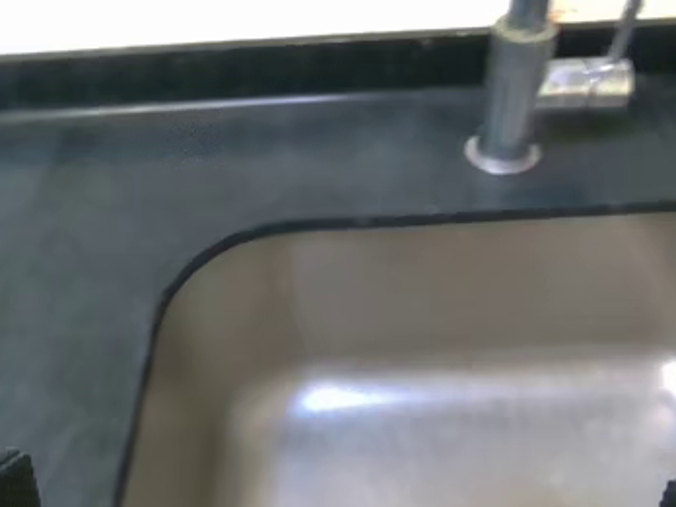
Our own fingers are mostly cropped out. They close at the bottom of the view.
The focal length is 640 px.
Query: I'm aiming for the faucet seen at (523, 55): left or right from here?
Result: For the faucet seen at (523, 55), it's right.
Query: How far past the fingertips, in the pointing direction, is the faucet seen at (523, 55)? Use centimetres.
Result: 32 centimetres or so.
